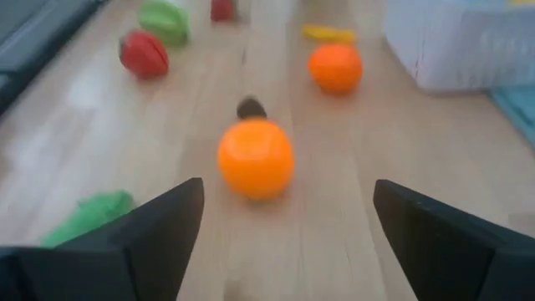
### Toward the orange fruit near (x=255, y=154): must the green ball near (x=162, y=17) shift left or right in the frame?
right

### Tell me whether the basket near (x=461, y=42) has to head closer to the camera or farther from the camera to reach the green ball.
farther

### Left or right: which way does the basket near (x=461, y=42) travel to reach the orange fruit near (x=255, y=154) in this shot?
left

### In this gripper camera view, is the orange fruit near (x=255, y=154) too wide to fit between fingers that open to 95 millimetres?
no

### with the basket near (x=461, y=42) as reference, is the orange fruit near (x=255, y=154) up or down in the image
down

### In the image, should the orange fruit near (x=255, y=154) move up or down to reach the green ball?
up

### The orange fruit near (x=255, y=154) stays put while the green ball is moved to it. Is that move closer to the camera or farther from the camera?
closer

